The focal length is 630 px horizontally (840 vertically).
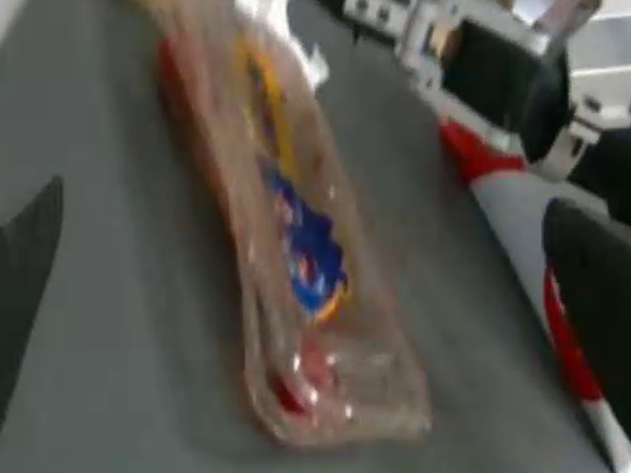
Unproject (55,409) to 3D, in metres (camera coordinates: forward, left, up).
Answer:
(0.206, 0.089, -0.044)

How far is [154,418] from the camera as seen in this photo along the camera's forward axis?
23.3 centimetres

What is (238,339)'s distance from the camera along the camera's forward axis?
0.940 feet

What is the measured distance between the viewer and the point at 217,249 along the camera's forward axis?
1.014ft

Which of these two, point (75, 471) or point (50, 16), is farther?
point (50, 16)

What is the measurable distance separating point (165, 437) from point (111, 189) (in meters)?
0.093

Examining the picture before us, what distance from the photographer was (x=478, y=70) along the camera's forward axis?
0.268m

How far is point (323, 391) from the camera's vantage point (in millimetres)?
257

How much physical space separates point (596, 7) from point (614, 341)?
0.181m

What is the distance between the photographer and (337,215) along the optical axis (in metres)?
0.334

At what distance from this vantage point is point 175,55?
326mm

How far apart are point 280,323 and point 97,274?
3.01 inches

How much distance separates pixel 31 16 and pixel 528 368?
1.246ft

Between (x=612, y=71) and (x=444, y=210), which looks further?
(x=444, y=210)

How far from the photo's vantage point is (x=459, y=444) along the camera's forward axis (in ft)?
1.187

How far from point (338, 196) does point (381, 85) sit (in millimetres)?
288

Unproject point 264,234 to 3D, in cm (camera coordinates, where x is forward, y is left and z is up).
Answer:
(27.3, 2.3, 0.1)

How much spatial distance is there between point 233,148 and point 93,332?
95 millimetres

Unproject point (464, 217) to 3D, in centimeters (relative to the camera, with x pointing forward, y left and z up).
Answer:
(56.4, -12.9, 1.3)

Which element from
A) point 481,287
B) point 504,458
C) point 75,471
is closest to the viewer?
point 75,471

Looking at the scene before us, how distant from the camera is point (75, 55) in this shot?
30.6 cm

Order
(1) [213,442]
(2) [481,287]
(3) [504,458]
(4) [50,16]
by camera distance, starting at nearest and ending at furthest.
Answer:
(1) [213,442] < (4) [50,16] < (3) [504,458] < (2) [481,287]
